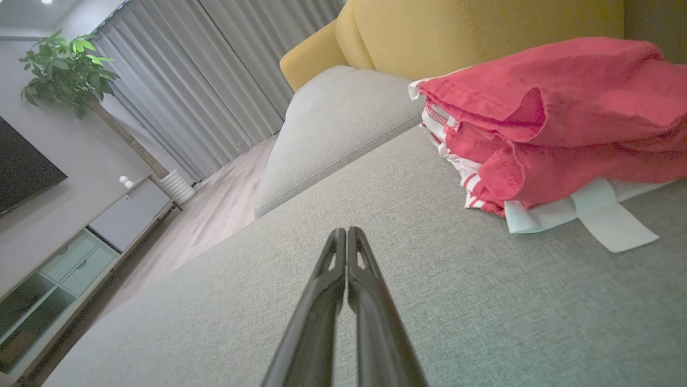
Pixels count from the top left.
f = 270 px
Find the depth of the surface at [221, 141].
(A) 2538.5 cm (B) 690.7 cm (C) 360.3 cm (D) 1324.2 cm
C
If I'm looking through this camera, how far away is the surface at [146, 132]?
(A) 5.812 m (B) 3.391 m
B
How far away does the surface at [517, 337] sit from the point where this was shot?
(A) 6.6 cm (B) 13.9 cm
B
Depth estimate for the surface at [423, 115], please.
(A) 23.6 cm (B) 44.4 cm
A
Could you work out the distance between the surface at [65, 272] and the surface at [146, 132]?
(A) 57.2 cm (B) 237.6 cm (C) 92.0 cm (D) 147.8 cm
B
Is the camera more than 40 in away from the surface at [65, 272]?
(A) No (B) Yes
B
